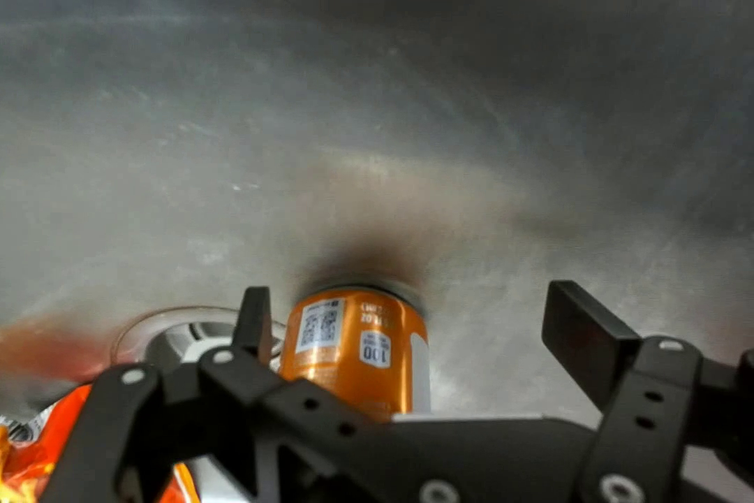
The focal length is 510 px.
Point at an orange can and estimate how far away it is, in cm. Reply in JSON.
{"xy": [359, 349], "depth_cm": 17.2}
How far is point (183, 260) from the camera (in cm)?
19.5
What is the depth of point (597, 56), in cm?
12.8
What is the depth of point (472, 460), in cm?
8.3
